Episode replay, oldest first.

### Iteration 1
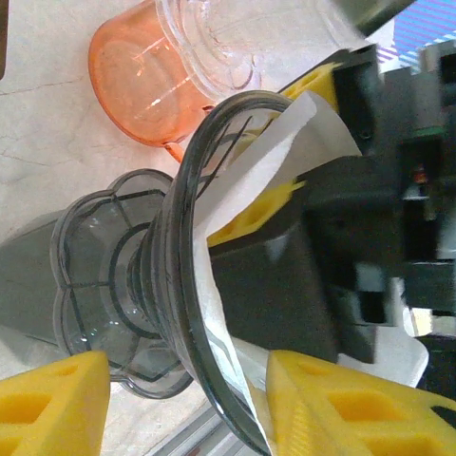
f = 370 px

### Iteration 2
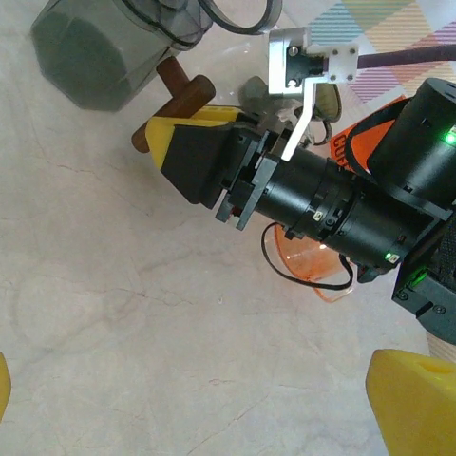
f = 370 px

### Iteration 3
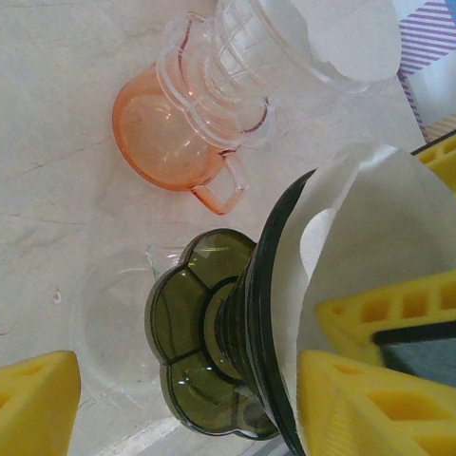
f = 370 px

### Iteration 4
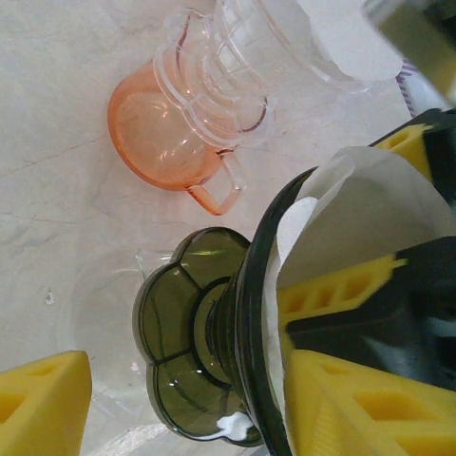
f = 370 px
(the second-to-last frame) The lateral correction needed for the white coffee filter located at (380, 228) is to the right.
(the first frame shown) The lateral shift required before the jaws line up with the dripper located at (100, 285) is 3.3cm to the left.
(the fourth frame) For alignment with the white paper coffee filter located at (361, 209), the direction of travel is right.
